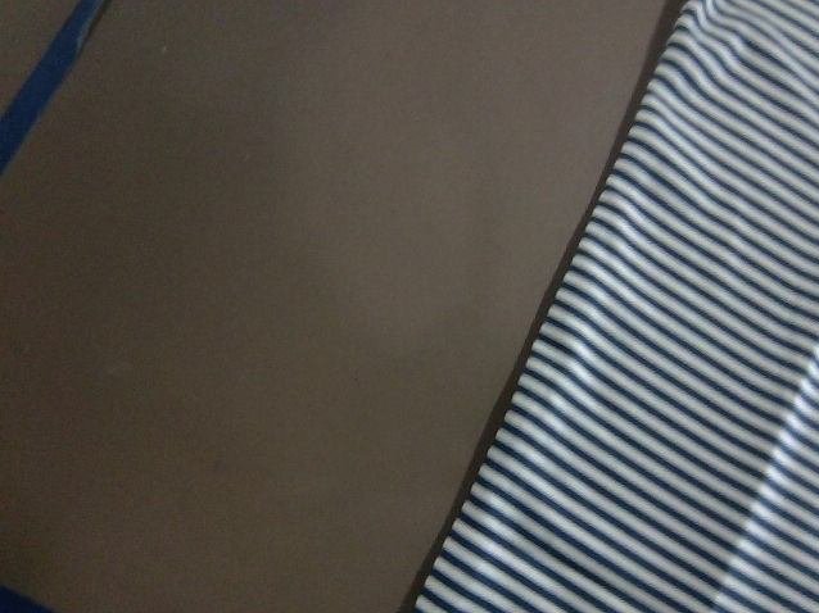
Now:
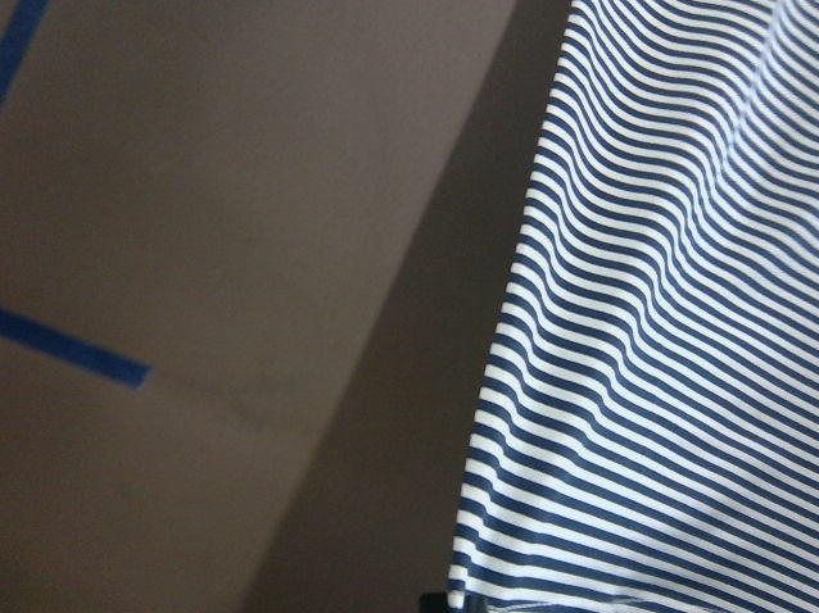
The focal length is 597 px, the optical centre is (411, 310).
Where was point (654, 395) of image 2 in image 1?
out of view
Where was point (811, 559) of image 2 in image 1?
out of view
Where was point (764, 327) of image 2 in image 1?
out of view
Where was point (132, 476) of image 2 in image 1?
out of view
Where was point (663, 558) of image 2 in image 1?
out of view
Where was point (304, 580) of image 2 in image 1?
out of view
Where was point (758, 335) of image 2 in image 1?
out of view
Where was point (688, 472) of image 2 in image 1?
out of view
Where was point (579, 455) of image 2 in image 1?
out of view
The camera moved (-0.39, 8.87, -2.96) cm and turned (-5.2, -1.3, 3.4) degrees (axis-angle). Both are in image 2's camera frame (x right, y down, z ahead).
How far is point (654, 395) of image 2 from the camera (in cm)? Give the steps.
Match in image 1: out of view, so can't triangulate
Depth ~ 21.9 cm
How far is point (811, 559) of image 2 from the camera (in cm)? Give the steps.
Match in image 1: out of view, so can't triangulate
Depth ~ 22.5 cm
